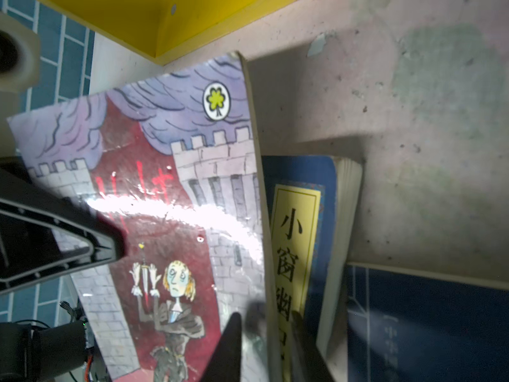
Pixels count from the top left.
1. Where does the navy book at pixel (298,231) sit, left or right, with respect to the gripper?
right
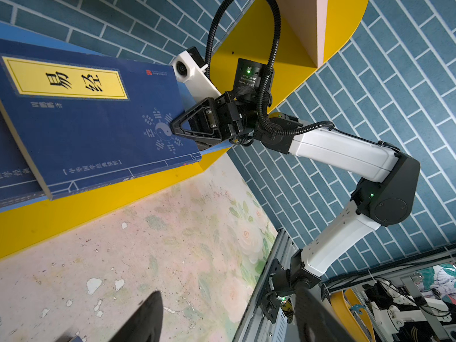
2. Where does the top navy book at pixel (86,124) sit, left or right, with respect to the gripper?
left
